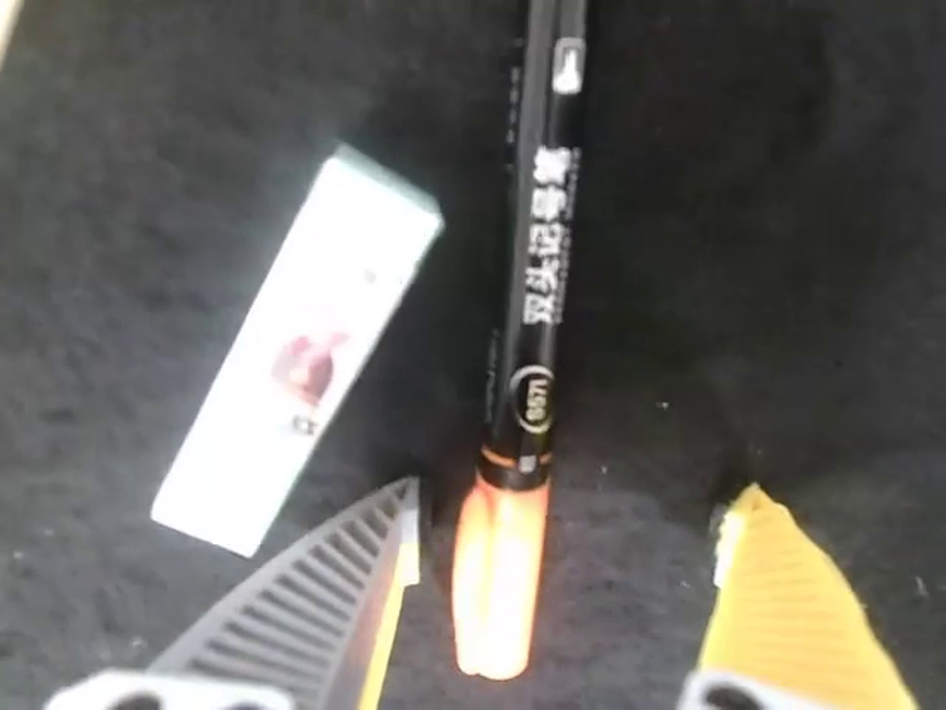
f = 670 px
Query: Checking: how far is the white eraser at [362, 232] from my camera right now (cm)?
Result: Maybe 11.1 cm.
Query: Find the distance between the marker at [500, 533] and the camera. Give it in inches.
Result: Looks like 5.1 in.
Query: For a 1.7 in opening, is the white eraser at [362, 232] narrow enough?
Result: Yes
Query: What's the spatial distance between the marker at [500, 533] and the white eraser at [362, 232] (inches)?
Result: I'd say 2.5 in.
